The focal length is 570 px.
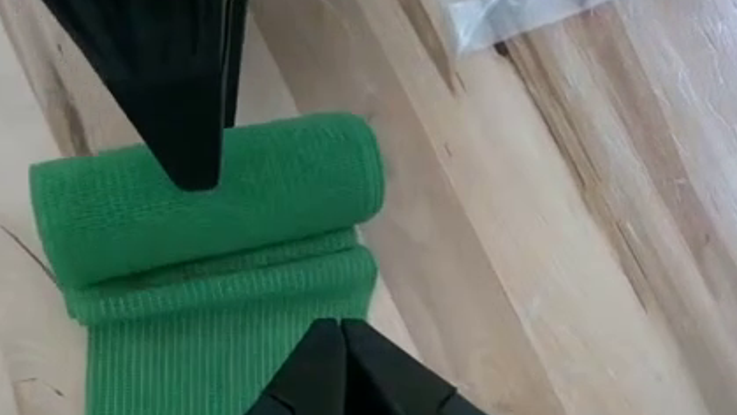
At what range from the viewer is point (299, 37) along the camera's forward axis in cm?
22.9

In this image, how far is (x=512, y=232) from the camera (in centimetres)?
23.9

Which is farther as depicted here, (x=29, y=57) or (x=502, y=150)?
(x=502, y=150)

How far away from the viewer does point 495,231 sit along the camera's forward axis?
0.775 feet

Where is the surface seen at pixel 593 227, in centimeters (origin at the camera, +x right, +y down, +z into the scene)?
(9.2, 0.9, 25.0)

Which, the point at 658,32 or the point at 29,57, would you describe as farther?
the point at 658,32

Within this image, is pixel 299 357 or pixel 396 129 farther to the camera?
pixel 396 129

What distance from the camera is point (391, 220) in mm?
224

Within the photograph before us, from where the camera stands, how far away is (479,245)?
0.233m

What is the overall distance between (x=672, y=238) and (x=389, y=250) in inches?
5.00

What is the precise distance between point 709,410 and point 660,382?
25mm

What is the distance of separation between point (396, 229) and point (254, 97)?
0.245 feet

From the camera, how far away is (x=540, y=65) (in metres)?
0.259

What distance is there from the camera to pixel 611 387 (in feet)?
0.779

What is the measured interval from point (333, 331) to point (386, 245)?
0.130 m

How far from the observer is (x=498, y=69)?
0.253 meters

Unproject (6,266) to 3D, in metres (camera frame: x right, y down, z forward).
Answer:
(-0.124, 0.020, 0.179)

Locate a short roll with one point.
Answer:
(208, 196)
